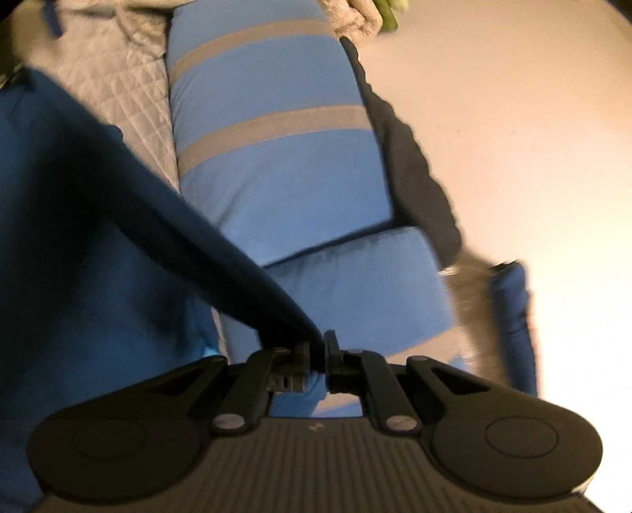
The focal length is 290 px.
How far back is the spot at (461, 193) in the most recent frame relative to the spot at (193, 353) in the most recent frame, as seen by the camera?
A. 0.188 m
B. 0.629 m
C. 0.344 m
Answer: C.
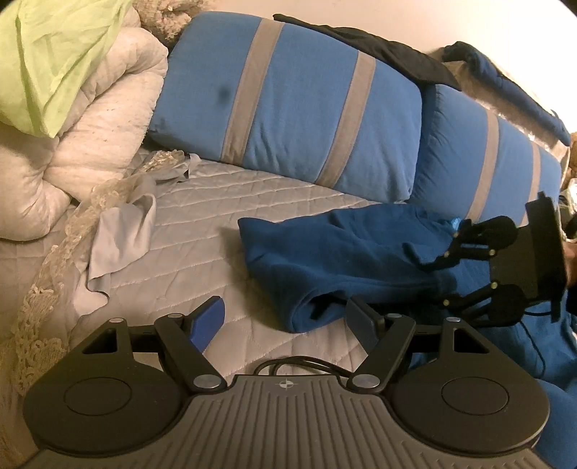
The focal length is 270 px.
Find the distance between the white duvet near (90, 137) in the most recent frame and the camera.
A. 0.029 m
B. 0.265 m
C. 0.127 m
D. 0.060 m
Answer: B.
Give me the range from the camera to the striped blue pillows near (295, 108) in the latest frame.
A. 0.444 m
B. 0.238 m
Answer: A.
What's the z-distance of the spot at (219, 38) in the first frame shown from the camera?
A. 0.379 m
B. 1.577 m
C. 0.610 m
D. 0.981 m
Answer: A.
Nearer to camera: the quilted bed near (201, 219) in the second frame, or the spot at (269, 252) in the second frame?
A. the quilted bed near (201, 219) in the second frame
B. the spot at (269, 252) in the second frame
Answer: B.
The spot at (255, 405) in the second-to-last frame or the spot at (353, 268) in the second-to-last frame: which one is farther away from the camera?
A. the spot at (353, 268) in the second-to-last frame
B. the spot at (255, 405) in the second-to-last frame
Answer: A.
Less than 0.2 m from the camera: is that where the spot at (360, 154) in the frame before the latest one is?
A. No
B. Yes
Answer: A.
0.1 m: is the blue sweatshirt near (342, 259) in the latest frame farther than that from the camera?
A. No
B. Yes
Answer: B.
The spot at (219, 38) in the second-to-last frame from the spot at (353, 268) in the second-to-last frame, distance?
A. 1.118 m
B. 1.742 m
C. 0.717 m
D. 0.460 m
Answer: D.
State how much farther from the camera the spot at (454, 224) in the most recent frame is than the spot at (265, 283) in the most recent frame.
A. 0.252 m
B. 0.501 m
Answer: A.
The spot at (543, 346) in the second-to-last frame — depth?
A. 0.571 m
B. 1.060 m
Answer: A.
